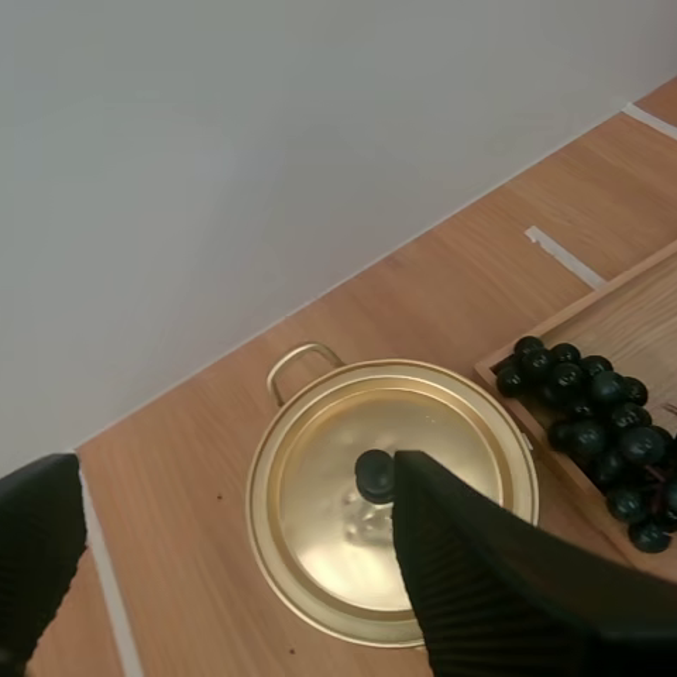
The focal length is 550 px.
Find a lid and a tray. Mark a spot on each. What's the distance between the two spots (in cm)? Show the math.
Lid: pixel (320, 473), depth ~ 34.0 cm
Tray: pixel (662, 320), depth ~ 39.3 cm
Gap in the image plane ~ 26.8 cm
Depth gap = 39.3 - 34.0 = 5.3 cm
Straight-line distance = sqrt(gap in the image plane**2 + depth gap**2) = sqrt(26.8**2 + 5.3**2) = 27.3 cm
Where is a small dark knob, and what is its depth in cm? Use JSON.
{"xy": [374, 468], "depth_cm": 30.2}
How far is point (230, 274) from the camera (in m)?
0.433
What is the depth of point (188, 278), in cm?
41.5
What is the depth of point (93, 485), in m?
0.464
